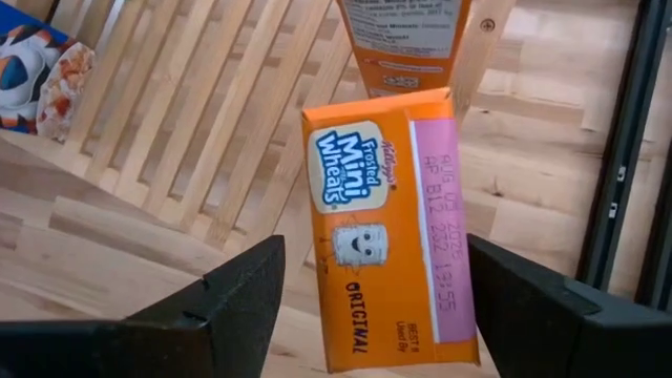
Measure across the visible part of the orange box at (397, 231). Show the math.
Real size ≈ 3.9 cm
Edges: (312, 241), (464, 225)
Apparent size = √((464 − 312)² + (241 − 225)²) = 153 px
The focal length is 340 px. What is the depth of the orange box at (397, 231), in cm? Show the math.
Distance from the camera = focal length × real size ÷ apparent size = 340 × 3.9 ÷ 153 = 8.7 cm
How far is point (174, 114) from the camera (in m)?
0.241
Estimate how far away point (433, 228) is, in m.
0.085
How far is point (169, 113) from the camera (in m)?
0.242
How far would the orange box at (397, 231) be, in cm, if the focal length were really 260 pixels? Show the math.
Distance from the camera = focal length × real size ÷ apparent size = 260 × 3.9 ÷ 153 = 6.6 cm
